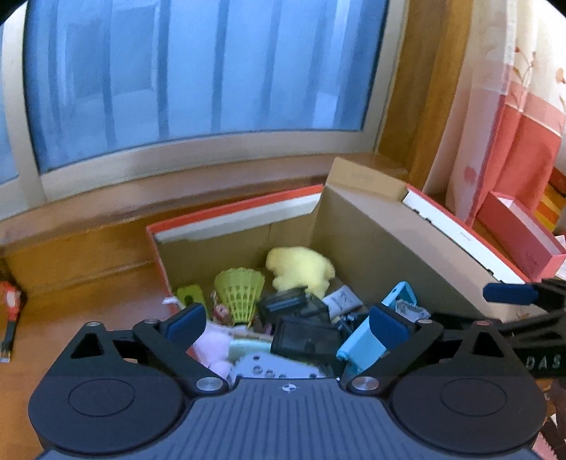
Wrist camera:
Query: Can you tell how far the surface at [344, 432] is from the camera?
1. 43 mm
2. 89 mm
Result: 1.
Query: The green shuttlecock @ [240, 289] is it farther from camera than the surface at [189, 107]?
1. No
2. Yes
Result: 1.
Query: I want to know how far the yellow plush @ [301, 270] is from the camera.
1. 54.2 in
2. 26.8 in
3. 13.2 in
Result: 3.
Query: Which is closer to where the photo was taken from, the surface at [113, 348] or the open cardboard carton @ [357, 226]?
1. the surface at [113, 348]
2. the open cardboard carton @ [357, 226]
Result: 1.
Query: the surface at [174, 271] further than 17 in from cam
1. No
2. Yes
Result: 1.
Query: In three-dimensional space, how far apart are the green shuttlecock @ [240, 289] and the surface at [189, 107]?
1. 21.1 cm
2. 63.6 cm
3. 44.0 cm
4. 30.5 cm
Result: 4.
